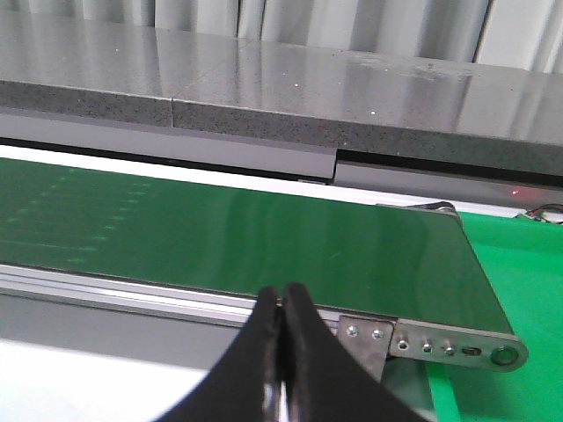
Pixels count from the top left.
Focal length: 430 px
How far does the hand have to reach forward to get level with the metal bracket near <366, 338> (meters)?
0.131m.
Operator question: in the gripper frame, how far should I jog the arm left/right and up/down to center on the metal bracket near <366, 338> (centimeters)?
5.2cm to the right / 10.8cm down.
